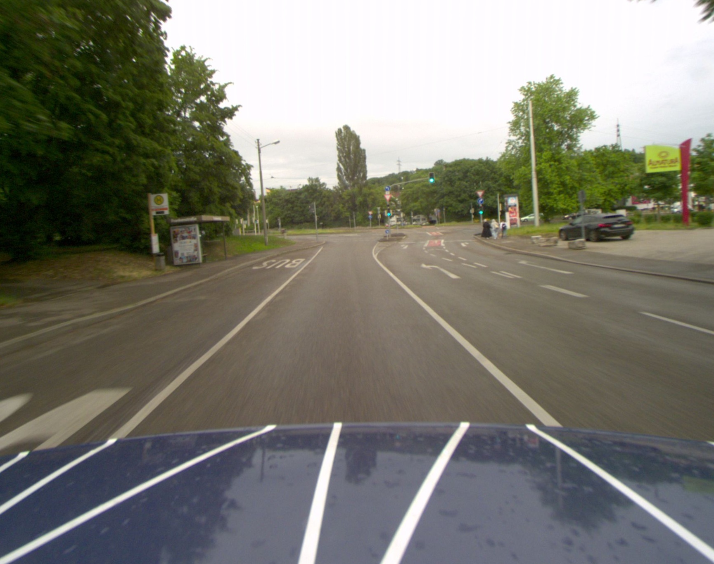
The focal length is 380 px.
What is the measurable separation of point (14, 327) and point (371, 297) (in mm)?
7295

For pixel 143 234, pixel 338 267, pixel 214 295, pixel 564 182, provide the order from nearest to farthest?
1. pixel 214 295
2. pixel 338 267
3. pixel 143 234
4. pixel 564 182

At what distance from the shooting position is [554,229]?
29.7 metres

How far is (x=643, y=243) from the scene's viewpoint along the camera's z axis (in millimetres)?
16958

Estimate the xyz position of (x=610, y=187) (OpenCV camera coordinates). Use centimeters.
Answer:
(4877, -1854, 7359)

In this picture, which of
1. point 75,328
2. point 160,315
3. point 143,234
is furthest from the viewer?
point 143,234

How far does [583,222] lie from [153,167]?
19.3 m

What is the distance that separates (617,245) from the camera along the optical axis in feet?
56.9

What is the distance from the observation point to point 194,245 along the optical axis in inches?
693

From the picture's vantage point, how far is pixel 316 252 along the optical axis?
28.5 metres

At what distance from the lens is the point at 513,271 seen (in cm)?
1247

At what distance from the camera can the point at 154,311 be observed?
880cm

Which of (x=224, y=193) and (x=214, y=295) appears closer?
(x=214, y=295)

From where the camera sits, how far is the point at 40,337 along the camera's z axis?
20.1 feet

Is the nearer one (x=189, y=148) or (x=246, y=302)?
(x=246, y=302)

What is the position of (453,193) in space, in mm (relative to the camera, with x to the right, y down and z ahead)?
(19965, -18773, 77901)

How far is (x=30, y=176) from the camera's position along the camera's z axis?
37.9 feet

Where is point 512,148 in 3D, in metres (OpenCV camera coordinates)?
(18.84, -16.38, 45.29)

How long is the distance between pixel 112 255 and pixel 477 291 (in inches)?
626

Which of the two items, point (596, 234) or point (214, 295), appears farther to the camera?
point (596, 234)

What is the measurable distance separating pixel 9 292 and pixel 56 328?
6.79 m

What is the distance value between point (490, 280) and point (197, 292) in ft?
28.7

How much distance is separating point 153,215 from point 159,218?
2194 millimetres
